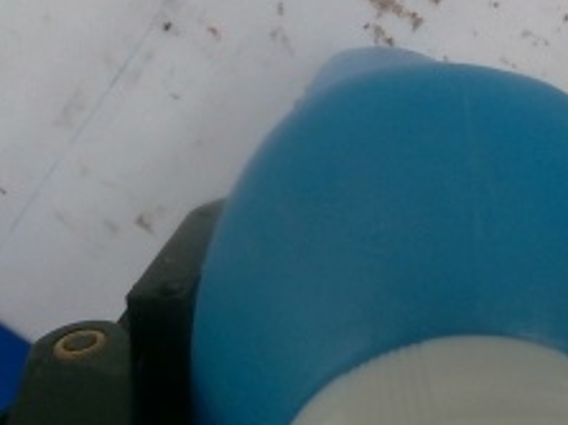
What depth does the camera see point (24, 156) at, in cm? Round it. 22 centimetres
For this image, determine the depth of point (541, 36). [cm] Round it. 19 centimetres
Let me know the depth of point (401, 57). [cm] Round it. 19 centimetres
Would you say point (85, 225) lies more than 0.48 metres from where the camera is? No
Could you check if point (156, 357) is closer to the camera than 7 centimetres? No
